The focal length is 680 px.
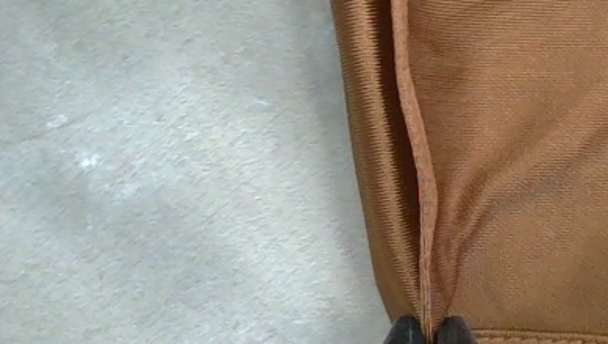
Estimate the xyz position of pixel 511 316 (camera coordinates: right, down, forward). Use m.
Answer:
(0.048, 0.033, 0.149)

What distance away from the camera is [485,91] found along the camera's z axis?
0.14m

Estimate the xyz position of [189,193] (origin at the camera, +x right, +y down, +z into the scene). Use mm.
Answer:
(-24, 5, 159)

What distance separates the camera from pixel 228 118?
0.513ft

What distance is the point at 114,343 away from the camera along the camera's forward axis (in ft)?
0.54

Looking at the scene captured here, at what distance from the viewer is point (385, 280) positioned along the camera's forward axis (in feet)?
0.49

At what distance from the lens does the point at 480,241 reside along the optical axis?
14.8 cm

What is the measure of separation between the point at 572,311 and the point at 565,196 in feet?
0.09

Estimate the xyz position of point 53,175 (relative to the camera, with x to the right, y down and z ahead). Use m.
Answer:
(-0.053, 0.002, 0.162)

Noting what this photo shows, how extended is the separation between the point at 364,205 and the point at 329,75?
0.095 feet

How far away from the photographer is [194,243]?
0.522 ft

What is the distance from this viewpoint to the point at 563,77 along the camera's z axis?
14.3 cm

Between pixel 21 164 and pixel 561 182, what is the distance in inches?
4.67

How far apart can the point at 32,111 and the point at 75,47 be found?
0.056 ft

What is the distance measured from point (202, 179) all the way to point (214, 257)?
0.058 ft

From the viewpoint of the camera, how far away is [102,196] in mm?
161

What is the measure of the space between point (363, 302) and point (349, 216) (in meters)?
0.02

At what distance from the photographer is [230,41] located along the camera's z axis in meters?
0.15
